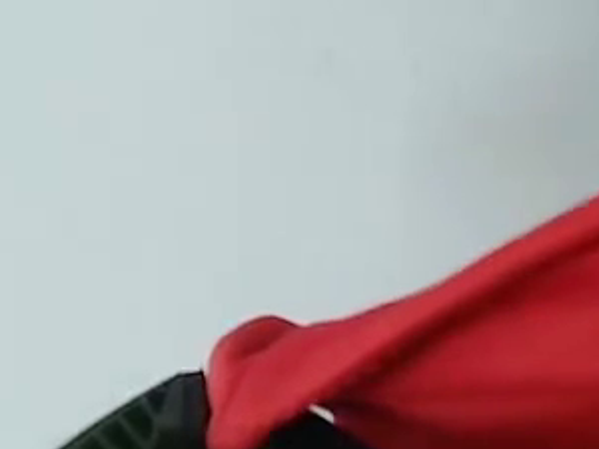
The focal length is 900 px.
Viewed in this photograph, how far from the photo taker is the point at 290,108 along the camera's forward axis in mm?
339

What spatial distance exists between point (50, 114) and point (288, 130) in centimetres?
8.8

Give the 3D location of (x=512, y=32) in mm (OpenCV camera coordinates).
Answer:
(79, -71, 341)

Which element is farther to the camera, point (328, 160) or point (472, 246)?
point (472, 246)

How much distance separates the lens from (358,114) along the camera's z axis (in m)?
0.346

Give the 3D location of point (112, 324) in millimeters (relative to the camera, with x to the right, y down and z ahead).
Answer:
(-78, 42, 372)

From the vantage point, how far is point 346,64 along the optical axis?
334 millimetres

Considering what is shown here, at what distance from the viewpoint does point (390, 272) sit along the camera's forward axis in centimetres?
38.6

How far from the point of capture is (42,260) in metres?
0.351

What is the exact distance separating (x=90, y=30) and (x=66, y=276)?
0.333 ft

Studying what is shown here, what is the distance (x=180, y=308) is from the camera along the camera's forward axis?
0.375 m

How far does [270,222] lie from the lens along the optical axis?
36.3 centimetres

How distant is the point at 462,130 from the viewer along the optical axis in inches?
14.07

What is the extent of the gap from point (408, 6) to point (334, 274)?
116mm

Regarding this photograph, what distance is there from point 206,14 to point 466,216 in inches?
5.47

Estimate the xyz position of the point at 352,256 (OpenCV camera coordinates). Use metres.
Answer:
(0.022, 0.013, 0.379)

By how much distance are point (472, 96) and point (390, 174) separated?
43 mm

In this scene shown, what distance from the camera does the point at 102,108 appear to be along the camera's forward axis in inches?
12.76

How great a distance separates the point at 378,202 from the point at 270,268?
2.06 inches
